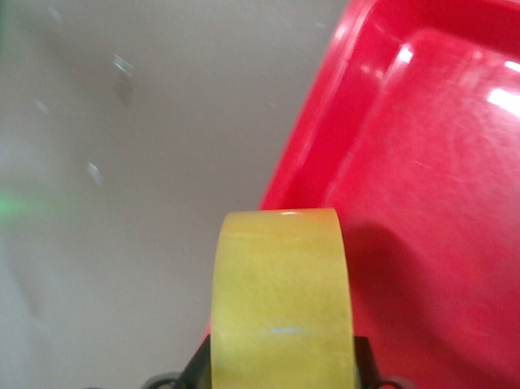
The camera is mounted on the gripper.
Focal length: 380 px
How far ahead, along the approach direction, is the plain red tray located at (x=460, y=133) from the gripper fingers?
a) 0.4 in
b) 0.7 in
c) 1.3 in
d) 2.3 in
c
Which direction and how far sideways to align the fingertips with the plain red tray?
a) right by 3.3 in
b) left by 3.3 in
a
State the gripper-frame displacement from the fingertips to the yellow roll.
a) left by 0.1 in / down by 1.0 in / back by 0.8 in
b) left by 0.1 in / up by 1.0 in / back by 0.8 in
b
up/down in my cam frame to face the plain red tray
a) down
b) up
b
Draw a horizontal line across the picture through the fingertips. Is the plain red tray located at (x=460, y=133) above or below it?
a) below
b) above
b
